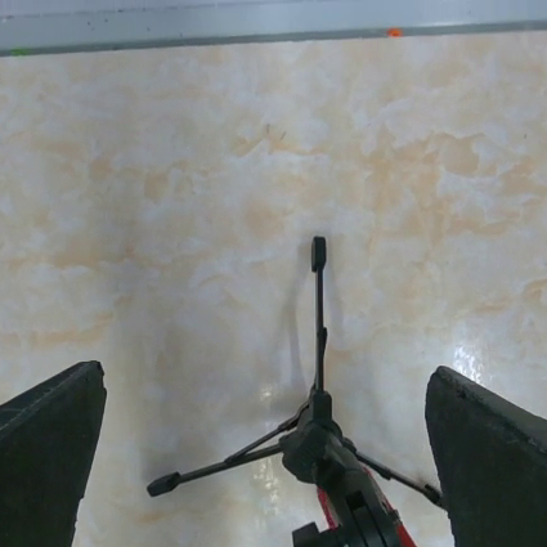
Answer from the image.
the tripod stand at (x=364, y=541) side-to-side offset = Right by 3.5 cm
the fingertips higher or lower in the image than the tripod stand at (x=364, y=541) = Higher
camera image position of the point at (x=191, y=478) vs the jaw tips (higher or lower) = Lower
